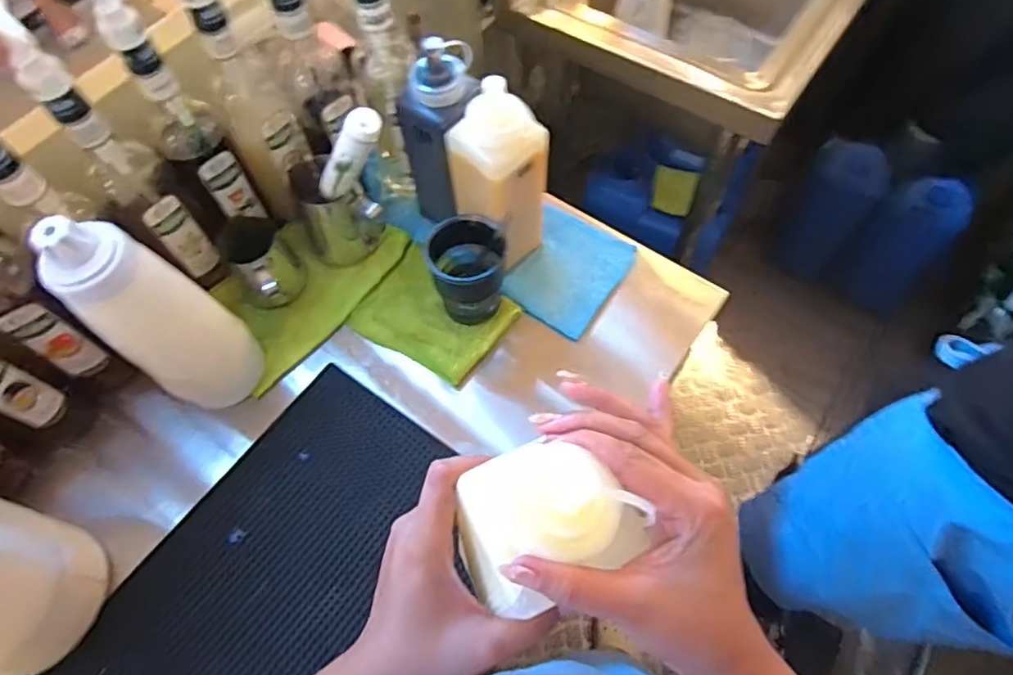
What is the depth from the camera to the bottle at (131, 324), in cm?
57.0
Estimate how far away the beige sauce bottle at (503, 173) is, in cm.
65.0
